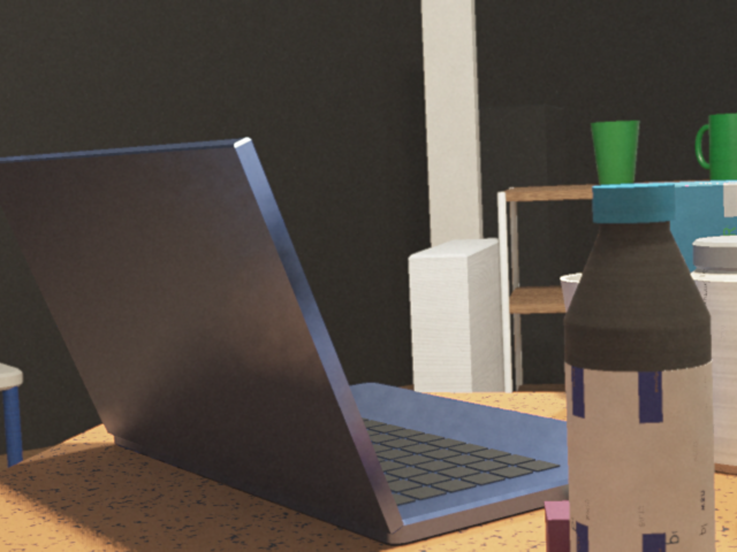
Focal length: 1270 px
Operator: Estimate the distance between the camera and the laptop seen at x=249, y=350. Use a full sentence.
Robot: The estimated depth of the laptop seen at x=249, y=350 from the camera is 59.5 centimeters.
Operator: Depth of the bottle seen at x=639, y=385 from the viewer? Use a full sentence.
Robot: In camera coordinates, the bottle seen at x=639, y=385 has a depth of 44.9 centimeters.
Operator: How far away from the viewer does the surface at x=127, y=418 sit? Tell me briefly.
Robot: The depth at the surface at x=127, y=418 is 77.6 centimeters.
